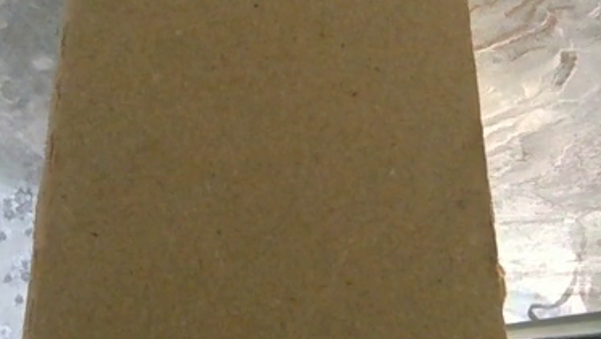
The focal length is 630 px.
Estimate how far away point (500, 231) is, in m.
0.41
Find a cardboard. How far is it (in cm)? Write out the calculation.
Pixel: (266, 328)
Opposite edges: (50, 133), (480, 133)
Span in the image = 480 - 50 = 430 px
True span: about 4.8 cm
Distance from the camera = focal length * true span / span in the image = 630 * 4.8 / 430 = 7.0 cm
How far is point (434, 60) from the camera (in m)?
0.07
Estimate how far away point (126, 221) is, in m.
0.07
